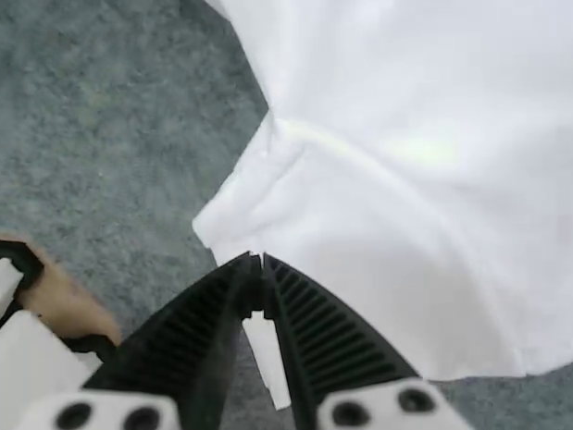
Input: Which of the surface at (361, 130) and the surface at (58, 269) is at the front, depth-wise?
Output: the surface at (361, 130)
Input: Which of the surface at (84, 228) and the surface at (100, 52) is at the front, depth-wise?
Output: the surface at (100, 52)
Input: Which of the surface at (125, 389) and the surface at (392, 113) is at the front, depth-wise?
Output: the surface at (125, 389)
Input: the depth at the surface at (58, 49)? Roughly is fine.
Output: 13cm
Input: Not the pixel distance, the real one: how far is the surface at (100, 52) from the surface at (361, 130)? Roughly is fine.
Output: 9cm
